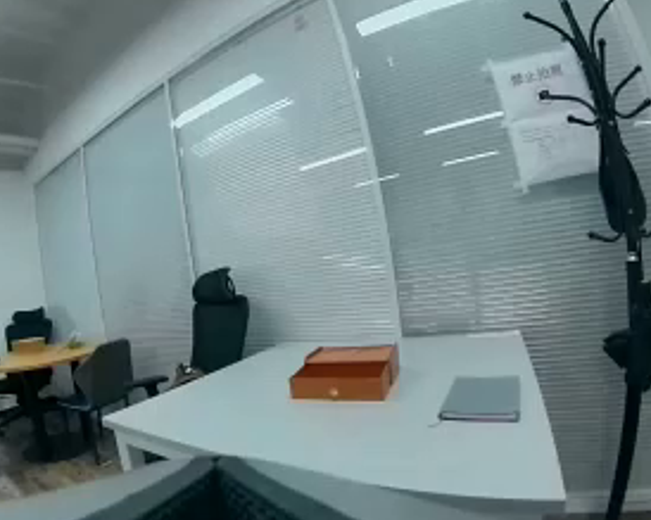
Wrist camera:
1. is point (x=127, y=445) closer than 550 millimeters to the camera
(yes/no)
No
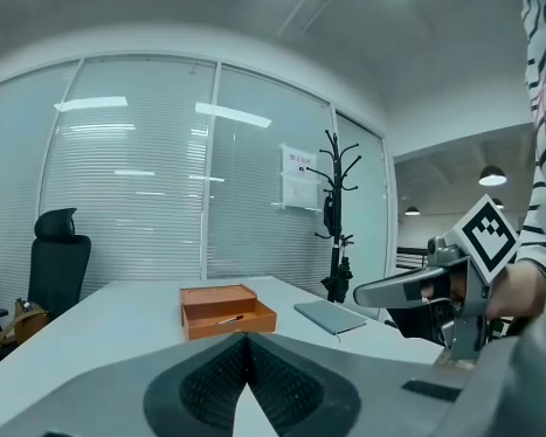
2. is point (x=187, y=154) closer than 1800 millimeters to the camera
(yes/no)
Yes
